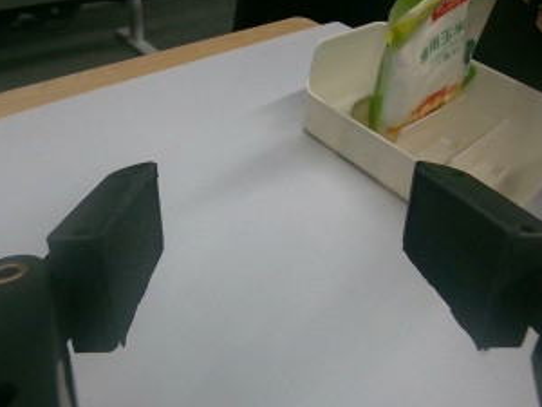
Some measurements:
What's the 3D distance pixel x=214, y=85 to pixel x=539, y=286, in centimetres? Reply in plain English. distance from pixel x=214, y=85 to pixel x=539, y=286 is roughly 44.2 centimetres
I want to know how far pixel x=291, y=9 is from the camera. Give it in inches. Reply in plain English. Pixel x=291, y=9 has a depth from the camera of 55.7 inches.
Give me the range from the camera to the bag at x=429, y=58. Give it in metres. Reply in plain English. The bag at x=429, y=58 appears at a camera distance of 0.318 metres.
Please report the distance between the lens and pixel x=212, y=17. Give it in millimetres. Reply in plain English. The distance from the camera to pixel x=212, y=17 is 2288 millimetres.
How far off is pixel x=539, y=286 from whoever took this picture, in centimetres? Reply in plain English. Measured from the camera, pixel x=539, y=286 is 7.5 centimetres away.
